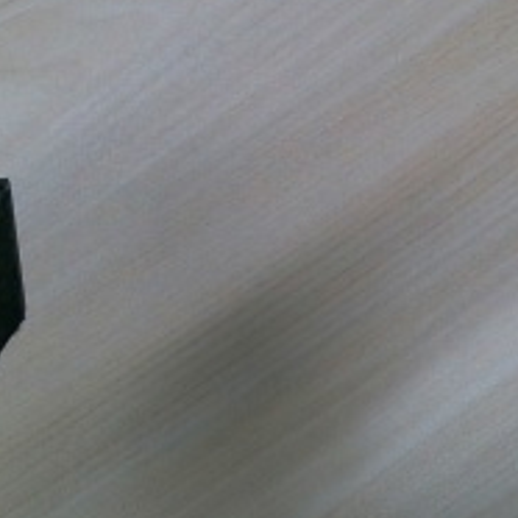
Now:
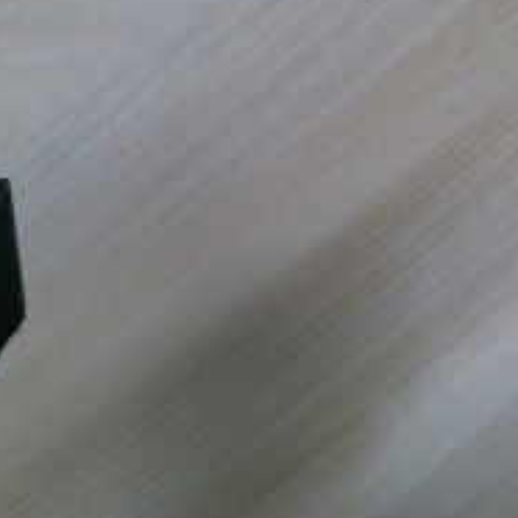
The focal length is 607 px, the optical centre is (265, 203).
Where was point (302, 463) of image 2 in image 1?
[331, 399]
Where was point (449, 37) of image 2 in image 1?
[487, 16]
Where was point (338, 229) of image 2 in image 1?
[376, 185]
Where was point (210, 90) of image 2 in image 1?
[262, 50]
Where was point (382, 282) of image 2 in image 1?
[415, 236]
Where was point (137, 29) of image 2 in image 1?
out of view
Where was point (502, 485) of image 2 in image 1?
out of view
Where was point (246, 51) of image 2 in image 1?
[298, 17]
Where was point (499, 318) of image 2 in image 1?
out of view
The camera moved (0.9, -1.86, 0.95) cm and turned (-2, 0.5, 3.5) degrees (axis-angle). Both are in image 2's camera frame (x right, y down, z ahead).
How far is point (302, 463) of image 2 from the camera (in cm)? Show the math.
Same point in image 1: (331, 399)
Lens distortion: small
With the camera's turn undone = (331, 399) rotated by (2, -0.5, -3.5) degrees = (336, 372)
Disparity in y = 372 - 463 = -91 px
Pixels from centre = 372 - 203 = 169 px
Depth = (focal length * move down - pixels from centre * move ahead) / disparity = (607 * (-1.86) - 169 * 0.95) / (-91) = (-1129.02 - 160.55) / (-91) = -1289.57 / (-91) = 14.2 cm
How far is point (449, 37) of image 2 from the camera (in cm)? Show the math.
Same point in image 1: (487, 16)
Lens distortion: small
With the camera's turn undone = (487, 16) rotated by (2, -0.5, -3.5) degrees = (471, -20)
Disparity in y = -20 - 37 = -57 px
Pixels from centre = -20 - 203 = -223 px
Depth = (focal length * move down - pixels from centre * move ahead) / disparity = (607 * (-1.86) - (-223) * 0.95) / (-57) = (-1129.02 - (-211.85)) / (-57) = -917.17 / (-57) = 16.1 cm
